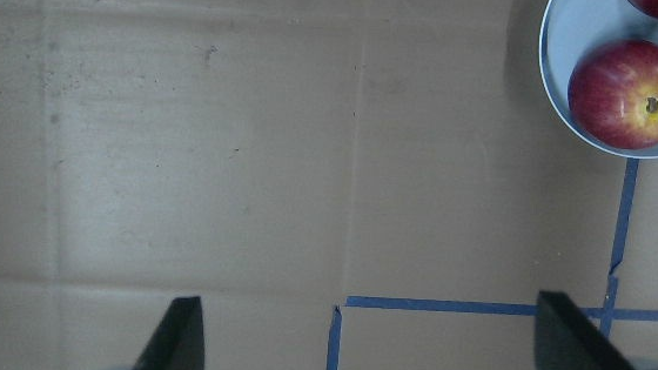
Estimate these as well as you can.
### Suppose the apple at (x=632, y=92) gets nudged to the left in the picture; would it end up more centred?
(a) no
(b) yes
(b) yes

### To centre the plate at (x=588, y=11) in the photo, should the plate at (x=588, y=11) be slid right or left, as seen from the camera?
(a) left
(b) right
(a) left

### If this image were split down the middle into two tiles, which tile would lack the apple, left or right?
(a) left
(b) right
(a) left

